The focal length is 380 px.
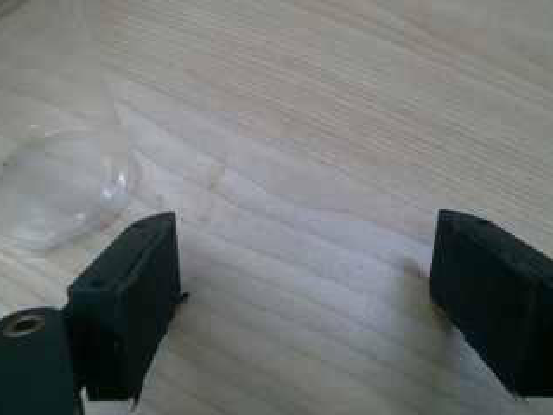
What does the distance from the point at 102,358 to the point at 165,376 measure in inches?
1.41

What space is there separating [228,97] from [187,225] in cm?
5.5

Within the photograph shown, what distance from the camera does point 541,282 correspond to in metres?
0.06

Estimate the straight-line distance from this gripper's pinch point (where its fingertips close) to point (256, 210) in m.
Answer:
0.02

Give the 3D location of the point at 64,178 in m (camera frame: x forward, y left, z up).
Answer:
(0.122, 0.069, 0.009)

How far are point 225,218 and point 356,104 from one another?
0.07m

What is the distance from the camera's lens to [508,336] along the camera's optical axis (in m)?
0.07

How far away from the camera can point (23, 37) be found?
159mm

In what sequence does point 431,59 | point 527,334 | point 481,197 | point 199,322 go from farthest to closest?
1. point 431,59
2. point 481,197
3. point 199,322
4. point 527,334

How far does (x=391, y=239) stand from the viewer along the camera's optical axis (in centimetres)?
11.3

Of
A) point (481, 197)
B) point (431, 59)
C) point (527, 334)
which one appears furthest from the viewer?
point (431, 59)

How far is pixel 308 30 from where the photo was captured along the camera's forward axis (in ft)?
0.53

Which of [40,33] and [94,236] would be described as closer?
[94,236]

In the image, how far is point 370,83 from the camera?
14.6 cm

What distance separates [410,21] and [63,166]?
15.4 centimetres

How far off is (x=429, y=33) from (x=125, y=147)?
13.4 cm

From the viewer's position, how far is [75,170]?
0.12 m

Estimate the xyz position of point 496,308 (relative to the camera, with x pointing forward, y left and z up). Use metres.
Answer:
(0.069, -0.040, -0.019)

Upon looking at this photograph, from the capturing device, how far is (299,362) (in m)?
0.10

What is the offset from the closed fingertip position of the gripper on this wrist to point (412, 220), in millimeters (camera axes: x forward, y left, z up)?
(4, -34, 2)

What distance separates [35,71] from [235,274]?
119mm

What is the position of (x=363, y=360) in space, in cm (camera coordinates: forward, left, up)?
(9.6, -2.2, -3.9)

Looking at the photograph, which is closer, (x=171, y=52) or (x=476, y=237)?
(x=476, y=237)

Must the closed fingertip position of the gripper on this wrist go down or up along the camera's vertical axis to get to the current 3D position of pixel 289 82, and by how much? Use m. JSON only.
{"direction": "up", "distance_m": 0.055}

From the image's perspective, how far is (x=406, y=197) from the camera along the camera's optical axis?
0.395 feet

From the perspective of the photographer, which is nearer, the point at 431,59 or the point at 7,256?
the point at 7,256

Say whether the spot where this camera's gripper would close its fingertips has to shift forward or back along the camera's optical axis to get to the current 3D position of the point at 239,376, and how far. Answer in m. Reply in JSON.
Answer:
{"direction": "back", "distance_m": 0.019}
